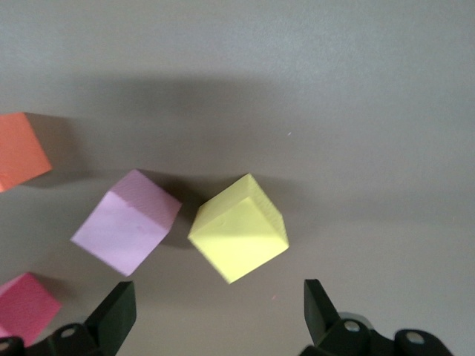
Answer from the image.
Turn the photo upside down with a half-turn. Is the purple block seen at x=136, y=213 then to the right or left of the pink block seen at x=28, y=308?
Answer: Left
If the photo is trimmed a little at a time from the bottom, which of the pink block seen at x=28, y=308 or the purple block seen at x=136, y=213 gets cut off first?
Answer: The pink block
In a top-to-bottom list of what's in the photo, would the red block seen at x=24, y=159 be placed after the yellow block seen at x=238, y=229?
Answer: No
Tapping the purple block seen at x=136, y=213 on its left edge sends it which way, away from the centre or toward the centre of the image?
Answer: Toward the centre
